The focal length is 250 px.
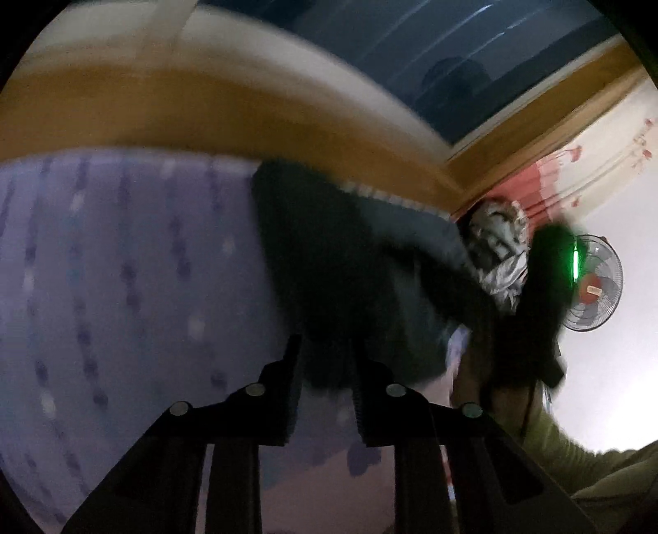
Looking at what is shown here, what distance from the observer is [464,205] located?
673 mm

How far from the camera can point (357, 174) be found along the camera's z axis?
1.231 ft

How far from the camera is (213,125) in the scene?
0.198 metres

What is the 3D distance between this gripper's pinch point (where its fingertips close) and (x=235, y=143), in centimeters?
22.9

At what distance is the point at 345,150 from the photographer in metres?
0.314

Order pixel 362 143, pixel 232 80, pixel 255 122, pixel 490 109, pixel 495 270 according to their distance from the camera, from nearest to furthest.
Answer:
pixel 232 80 → pixel 255 122 → pixel 362 143 → pixel 490 109 → pixel 495 270

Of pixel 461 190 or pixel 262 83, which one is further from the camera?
pixel 461 190

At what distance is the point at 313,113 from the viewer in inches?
9.36

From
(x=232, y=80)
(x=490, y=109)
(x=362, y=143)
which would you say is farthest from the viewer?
(x=490, y=109)

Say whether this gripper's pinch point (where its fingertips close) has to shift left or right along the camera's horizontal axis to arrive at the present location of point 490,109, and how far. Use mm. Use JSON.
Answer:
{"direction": "right", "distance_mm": 407}

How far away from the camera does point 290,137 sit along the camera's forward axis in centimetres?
25.9

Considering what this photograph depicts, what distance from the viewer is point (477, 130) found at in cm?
49.6

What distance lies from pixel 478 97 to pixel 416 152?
25.1cm

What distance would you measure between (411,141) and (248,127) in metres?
0.356

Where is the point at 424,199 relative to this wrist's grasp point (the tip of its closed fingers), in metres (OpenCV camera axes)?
(0.230, -0.223, 0.418)

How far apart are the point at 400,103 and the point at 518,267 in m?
0.535

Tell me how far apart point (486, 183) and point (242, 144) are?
656 mm

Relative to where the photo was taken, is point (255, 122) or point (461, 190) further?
point (461, 190)

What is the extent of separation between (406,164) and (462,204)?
1.296 feet

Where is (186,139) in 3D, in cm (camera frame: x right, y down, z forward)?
(-14.1, -13.9, 19.8)

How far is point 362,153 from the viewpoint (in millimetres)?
332

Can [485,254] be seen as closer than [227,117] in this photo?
No

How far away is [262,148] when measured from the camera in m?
0.256

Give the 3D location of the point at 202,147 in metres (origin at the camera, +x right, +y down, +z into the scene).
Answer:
(-0.131, -0.138, 0.217)

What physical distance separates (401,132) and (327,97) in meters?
0.199

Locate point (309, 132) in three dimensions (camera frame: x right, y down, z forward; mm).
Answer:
(-21, -171, 261)
